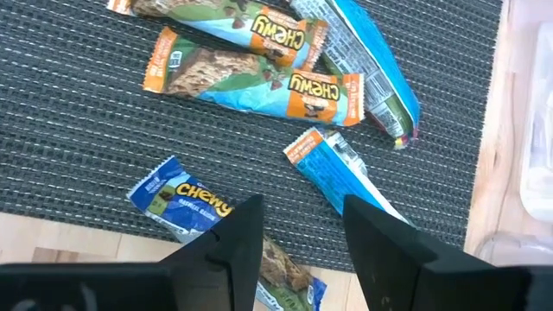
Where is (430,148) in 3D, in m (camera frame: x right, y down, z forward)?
(0.118, -0.007, 0.218)

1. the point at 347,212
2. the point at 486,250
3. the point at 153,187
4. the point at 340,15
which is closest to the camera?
the point at 347,212

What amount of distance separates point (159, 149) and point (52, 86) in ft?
0.23

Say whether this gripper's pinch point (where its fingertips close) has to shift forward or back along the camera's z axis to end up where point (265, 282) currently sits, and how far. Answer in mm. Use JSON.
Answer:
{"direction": "forward", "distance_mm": 51}

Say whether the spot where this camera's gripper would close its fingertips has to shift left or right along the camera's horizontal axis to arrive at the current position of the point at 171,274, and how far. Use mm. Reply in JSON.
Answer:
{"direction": "left", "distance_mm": 24}

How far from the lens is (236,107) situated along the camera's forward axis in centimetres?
17.6

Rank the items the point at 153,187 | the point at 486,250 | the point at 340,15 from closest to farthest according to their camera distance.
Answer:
the point at 153,187
the point at 340,15
the point at 486,250

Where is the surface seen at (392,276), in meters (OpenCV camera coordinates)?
(0.029, 0.030, 0.070)

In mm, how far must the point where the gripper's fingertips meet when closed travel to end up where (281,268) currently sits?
71

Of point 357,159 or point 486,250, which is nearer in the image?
point 357,159

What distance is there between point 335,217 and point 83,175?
0.16 meters

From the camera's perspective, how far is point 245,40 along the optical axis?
0.561 feet

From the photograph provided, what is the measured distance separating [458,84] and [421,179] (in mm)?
86

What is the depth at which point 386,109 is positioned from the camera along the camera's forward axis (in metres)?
0.19

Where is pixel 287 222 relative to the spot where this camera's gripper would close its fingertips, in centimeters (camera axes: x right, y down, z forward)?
(-0.5, 2.6, 8.2)

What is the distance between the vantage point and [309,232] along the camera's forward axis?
7.66 inches

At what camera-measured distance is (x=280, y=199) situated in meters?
0.19

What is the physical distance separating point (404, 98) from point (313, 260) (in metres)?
0.12

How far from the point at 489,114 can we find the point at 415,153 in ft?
0.26

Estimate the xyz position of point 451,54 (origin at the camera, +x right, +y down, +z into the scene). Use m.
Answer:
(0.141, -0.084, 0.227)

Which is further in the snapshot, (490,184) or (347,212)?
(490,184)

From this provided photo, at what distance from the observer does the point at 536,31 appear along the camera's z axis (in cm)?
24.7

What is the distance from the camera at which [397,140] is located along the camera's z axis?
0.19 meters

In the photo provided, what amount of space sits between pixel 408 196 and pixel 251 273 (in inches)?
6.51

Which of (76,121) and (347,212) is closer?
(347,212)

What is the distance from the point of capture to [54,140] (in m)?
0.17

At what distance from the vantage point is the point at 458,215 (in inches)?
8.64
